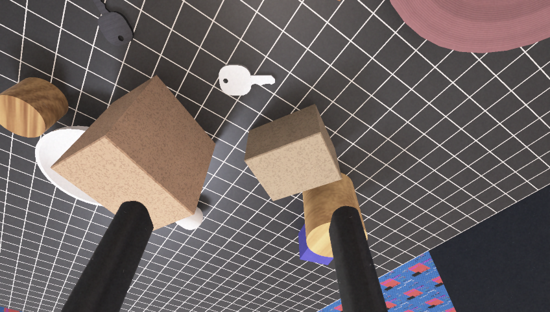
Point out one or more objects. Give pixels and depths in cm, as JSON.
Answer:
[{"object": "cylinder", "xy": [323, 210], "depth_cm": 25.1}, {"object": "key", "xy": [240, 79], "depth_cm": 22.5}, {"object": "box", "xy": [292, 154], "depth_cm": 21.9}, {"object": "bulb", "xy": [191, 220], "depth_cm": 30.5}]

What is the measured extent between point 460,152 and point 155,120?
0.272 meters

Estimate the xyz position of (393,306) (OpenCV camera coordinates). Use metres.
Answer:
(0.923, 1.170, 2.211)

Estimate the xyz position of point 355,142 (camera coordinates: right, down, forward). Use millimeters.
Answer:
(75, -13, 265)

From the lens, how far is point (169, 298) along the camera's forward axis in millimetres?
471

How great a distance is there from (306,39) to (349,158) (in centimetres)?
12.3

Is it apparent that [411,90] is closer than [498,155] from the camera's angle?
Yes

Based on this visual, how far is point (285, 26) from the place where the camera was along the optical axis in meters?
0.202

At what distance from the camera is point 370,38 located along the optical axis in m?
0.207

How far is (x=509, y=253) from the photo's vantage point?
4.279ft

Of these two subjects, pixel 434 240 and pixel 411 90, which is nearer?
pixel 411 90

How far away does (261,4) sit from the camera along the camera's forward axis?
7.64 inches

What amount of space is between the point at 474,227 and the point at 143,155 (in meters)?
1.766

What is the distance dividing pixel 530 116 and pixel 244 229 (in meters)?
0.305

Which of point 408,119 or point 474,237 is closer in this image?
point 408,119

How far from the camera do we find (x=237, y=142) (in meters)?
0.267

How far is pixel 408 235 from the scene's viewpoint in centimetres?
35.2

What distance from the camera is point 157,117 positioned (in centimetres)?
20.7
